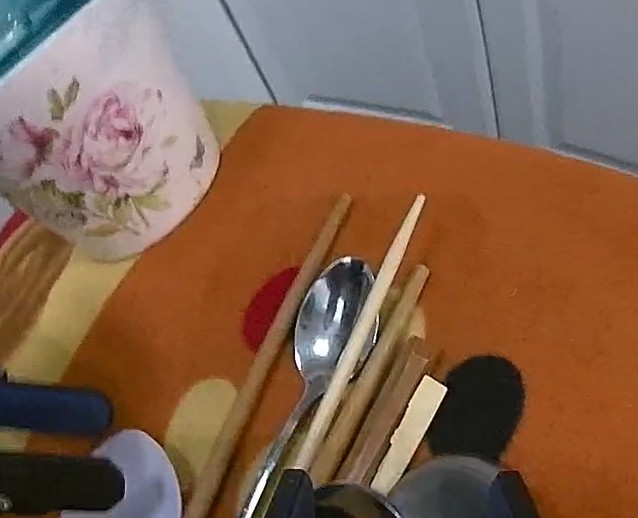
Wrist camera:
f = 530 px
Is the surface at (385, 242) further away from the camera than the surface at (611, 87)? No.
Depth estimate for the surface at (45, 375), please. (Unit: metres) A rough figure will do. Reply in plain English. That's 0.23 m.
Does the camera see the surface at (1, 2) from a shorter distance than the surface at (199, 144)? Yes.
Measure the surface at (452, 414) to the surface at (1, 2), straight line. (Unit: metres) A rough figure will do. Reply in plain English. The distance is about 0.21 m.
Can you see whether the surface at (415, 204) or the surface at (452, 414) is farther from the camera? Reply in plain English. I think the surface at (415, 204).
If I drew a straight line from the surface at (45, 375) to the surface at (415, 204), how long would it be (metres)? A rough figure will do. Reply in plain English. Estimated: 0.19 m.
